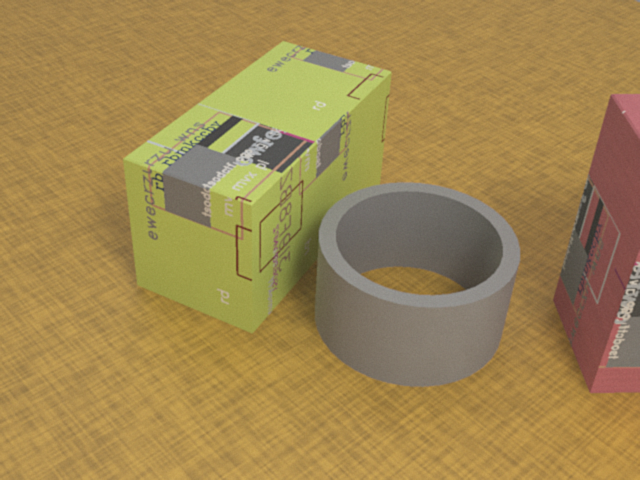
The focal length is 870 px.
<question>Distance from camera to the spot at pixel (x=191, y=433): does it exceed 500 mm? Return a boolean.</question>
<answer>false</answer>
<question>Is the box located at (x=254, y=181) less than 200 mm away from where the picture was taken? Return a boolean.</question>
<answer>false</answer>
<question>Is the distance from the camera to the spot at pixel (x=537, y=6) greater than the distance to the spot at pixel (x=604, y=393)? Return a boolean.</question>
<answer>true</answer>
